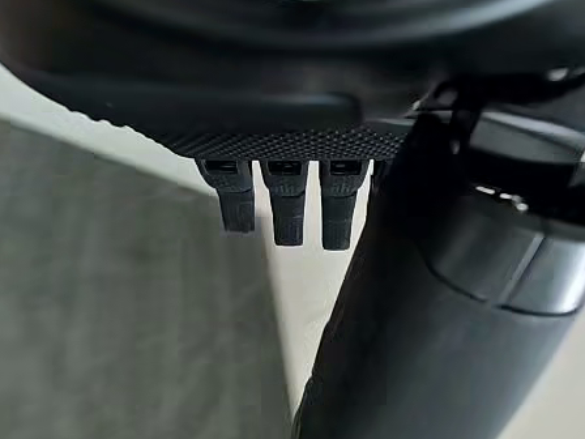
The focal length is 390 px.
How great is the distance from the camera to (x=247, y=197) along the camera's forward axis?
0.150 m

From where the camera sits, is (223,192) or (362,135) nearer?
(362,135)

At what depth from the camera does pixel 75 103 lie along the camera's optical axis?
64 mm

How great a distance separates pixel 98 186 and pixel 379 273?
0.904 metres

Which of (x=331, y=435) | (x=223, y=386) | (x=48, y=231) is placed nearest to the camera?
(x=331, y=435)

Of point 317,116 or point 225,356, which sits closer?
point 317,116

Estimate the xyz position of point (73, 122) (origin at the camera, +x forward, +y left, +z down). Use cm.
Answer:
(88.7, 45.9, -20.4)

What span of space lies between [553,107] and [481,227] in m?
0.020

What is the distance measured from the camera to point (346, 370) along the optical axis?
7.5 centimetres

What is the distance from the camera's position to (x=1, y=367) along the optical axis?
0.575 metres

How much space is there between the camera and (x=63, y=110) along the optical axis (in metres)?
0.862

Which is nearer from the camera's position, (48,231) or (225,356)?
(48,231)

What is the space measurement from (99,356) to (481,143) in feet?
2.463

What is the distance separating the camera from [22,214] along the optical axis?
0.721 metres

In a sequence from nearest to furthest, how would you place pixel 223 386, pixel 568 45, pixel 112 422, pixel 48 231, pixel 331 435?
pixel 568 45 < pixel 331 435 < pixel 112 422 < pixel 48 231 < pixel 223 386

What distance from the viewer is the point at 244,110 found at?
0.062 metres

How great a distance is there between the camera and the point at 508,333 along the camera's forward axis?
2.29 inches

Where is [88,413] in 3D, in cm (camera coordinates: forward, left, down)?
(62.8, 31.2, 29.9)

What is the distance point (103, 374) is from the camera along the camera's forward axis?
0.671 meters

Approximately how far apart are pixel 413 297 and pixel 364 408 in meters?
0.026

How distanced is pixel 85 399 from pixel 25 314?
159mm

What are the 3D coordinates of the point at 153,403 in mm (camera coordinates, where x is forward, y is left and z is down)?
(695, 237, 316)
